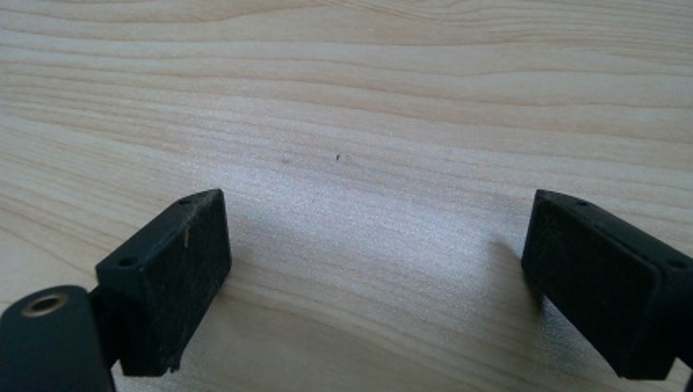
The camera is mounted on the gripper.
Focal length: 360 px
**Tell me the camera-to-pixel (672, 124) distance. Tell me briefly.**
It's about 12.1 cm away.

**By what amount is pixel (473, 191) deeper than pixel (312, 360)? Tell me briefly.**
2.1 cm.

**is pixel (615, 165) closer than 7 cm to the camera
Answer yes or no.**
no

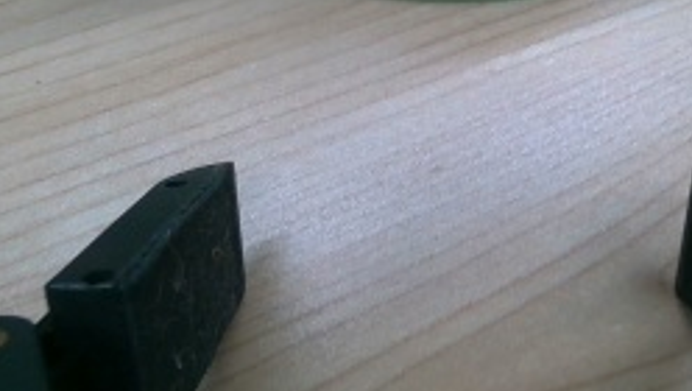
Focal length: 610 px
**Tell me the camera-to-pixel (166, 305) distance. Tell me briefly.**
It's about 7.0 cm away.

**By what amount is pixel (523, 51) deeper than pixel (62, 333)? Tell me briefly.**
5.7 cm.

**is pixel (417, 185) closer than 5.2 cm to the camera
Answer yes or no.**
no

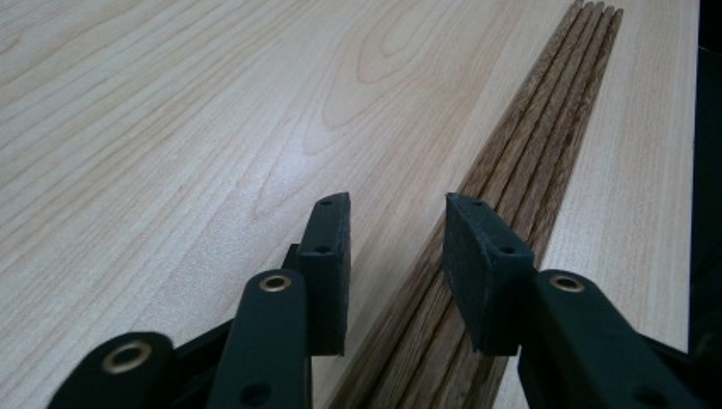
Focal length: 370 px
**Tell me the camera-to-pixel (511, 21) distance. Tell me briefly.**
It's about 19.4 cm away.

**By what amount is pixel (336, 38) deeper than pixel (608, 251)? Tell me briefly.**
4.2 cm.

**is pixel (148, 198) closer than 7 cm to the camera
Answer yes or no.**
no

